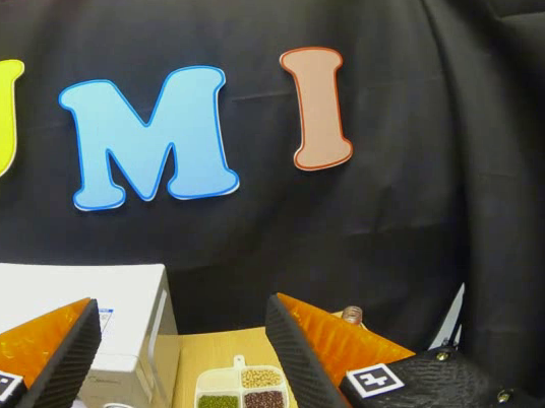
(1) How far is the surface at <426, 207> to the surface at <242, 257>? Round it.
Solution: about 48cm
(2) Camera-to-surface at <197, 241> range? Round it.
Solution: about 68cm
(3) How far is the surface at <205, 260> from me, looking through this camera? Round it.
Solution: about 69cm
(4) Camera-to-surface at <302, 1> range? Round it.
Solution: about 63cm
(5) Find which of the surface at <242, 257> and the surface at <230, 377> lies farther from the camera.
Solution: the surface at <242, 257>
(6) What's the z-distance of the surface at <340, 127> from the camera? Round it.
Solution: about 71cm
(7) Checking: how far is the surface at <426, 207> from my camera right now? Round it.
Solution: about 78cm
